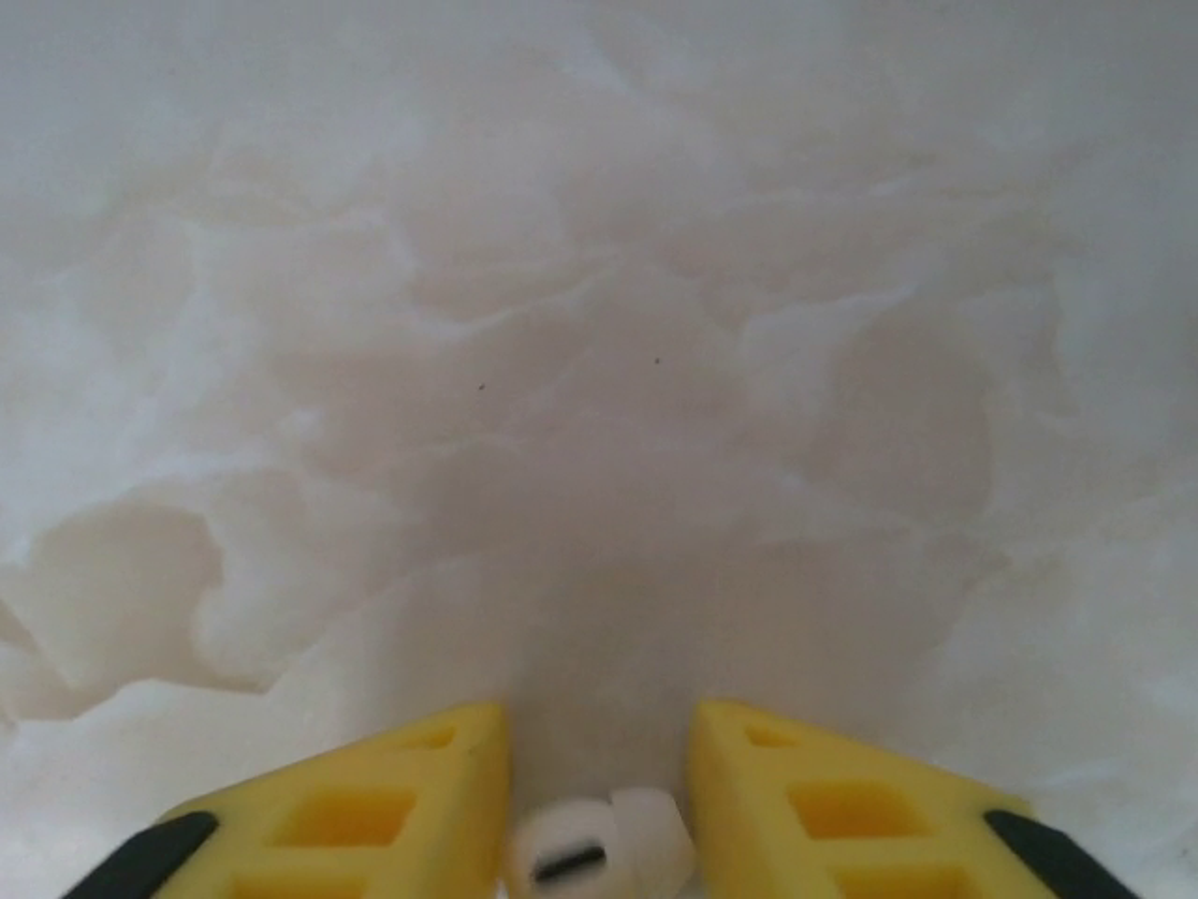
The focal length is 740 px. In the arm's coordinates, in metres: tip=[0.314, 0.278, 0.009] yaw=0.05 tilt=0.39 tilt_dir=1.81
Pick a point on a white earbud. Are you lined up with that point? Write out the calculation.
White earbud: pixel (626, 847)
Spot straight below the gripper: (604, 735)
Error right in the image ≈ 0.002 m
Error up in the image ≈ -0.011 m
Image right, in the arm's axes = (cos(yaw), sin(yaw)) = (cos(0.05), sin(0.05)) = (0.999, 0.050)
Image up, in the arm's axes = (-sin(yaw), cos(yaw)) = (-0.050, 0.999)
Move = error right * image right + error up * image up = 0.002 * (0.999, 0.050) + (-0.011) * (-0.050, 0.999) = (0.003, -0.011) m
Goal = tip + move = (0.314, 0.278) + (0.003, -0.011) = (0.317, 0.267) m
Length of the move = sqrt(0.003^2 + (-0.011)^2) = 0.011 m
Lined up (within 0.02 m)? 0.011 < 0.02, so yes
